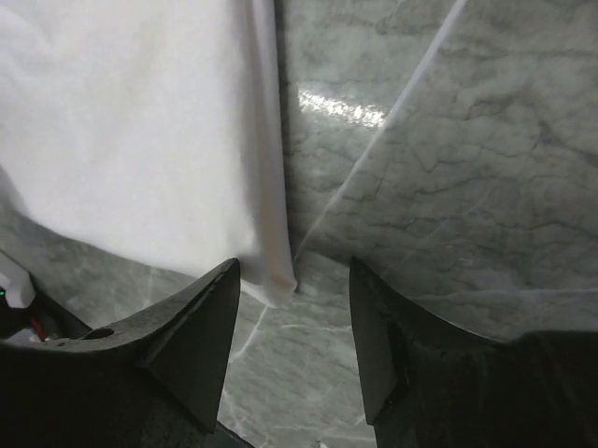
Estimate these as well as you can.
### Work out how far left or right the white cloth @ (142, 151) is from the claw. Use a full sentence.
Centering the tool tip on the white cloth @ (142, 151) calls for a sideways translation of 6.8 centimetres left.

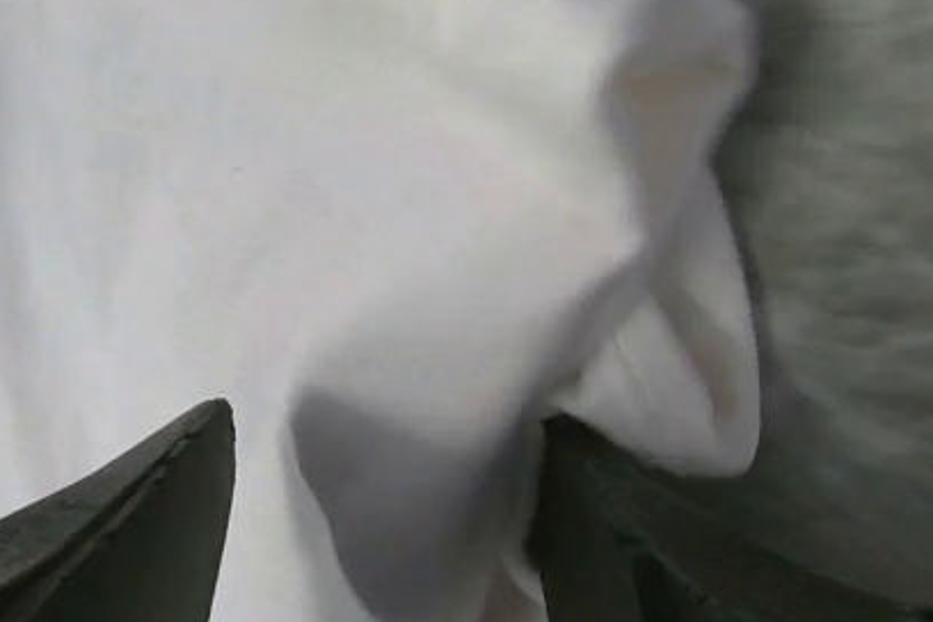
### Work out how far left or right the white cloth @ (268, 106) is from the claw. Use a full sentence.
Centering the tool tip on the white cloth @ (268, 106) calls for a sideways translation of 1.9 centimetres left.

